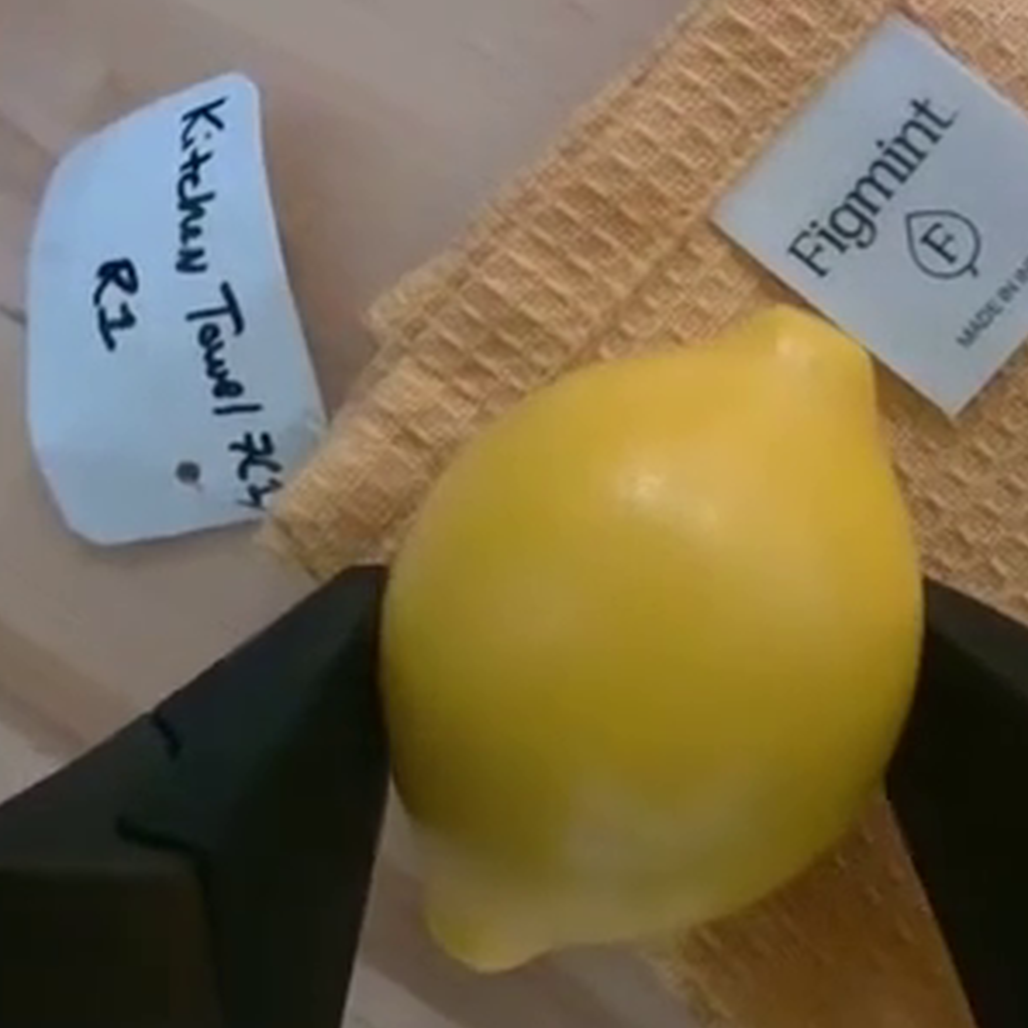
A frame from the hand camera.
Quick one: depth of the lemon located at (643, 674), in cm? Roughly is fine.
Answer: It's roughly 8 cm from the lens.
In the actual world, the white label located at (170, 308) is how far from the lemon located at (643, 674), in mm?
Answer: Straight line: 69 mm.
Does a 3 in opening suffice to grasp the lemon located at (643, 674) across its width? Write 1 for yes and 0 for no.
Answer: 1
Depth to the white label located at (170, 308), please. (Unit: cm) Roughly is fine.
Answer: The camera is 12 cm from the white label located at (170, 308).
